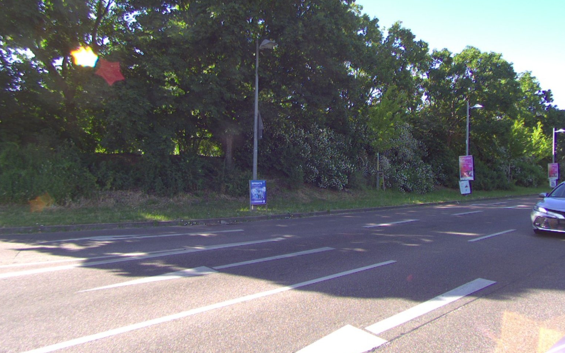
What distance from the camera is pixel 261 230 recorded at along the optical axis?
1002 cm

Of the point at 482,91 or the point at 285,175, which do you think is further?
the point at 482,91

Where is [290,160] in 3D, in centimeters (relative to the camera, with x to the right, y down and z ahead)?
(41, -82, 1965)

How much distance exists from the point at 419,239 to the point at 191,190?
9469mm

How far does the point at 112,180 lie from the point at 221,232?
6.19 metres

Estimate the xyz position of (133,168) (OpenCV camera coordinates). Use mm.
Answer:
(-6267, -310, 15040)

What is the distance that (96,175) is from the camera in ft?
43.3

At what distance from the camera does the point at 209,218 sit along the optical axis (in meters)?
11.6

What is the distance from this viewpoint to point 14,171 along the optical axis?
37.5 feet

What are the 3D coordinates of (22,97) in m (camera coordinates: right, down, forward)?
(-10.62, -3.09, 14.33)

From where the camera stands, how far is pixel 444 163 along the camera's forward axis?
29954 millimetres

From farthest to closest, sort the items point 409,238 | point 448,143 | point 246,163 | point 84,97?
point 448,143
point 246,163
point 84,97
point 409,238

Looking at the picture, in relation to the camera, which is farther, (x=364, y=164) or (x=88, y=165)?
(x=364, y=164)

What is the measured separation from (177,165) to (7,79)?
7.02 meters

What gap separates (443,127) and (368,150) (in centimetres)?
981

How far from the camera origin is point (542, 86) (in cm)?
4906

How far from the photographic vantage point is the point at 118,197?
42.9 ft

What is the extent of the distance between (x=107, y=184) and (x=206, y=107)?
458 cm

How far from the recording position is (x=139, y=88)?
1229cm

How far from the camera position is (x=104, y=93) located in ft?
37.2

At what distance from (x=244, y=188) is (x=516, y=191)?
25456 mm

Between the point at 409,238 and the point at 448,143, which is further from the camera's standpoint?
the point at 448,143

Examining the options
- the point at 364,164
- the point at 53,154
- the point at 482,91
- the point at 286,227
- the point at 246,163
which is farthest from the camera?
the point at 482,91
